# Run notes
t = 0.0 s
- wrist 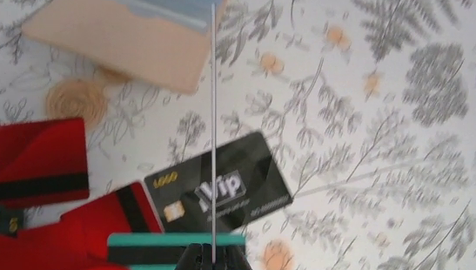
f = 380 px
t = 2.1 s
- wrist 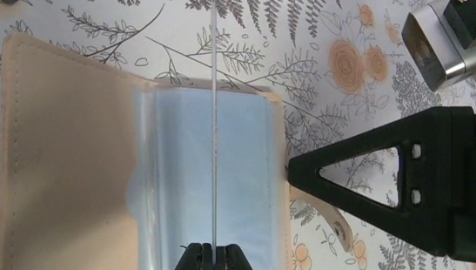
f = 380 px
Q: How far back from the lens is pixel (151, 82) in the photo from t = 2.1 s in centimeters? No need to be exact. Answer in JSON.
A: {"result_cm": 18}
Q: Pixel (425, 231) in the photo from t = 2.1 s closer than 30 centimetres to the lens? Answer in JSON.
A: {"result": true}
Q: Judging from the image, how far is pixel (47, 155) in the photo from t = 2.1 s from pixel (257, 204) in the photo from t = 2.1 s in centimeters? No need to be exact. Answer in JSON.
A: {"result_cm": 12}
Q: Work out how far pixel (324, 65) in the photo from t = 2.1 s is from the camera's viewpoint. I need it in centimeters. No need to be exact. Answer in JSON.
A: {"result_cm": 27}
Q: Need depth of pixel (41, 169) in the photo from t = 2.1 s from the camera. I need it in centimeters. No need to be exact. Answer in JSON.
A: {"result_cm": 13}
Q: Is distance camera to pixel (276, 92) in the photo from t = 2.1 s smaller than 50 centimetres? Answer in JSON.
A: {"result": true}
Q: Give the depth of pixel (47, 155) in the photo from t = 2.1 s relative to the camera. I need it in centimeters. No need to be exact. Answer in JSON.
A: {"result_cm": 13}
